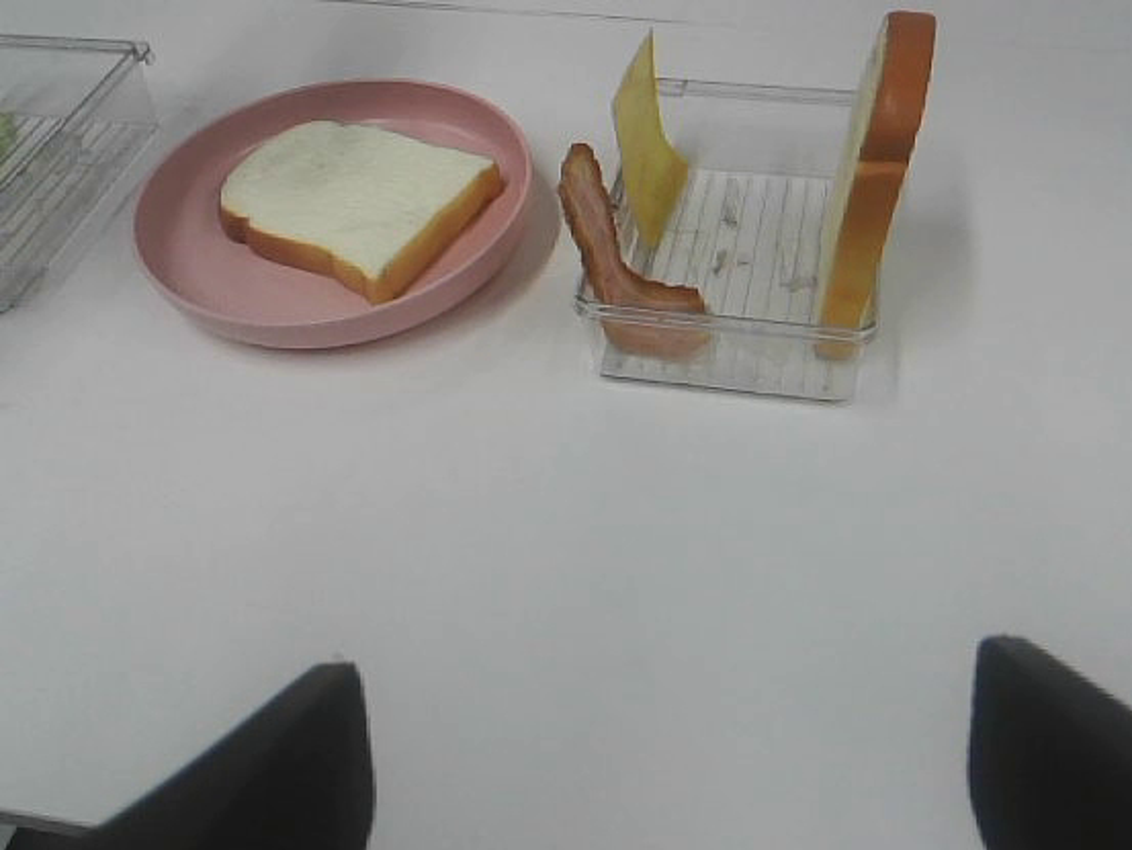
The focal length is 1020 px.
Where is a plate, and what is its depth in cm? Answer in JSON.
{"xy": [234, 291], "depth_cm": 52.0}
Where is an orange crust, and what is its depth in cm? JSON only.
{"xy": [297, 255], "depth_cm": 52.3}
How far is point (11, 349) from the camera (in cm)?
50.7
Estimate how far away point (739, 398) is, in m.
0.473
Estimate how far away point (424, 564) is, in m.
0.419
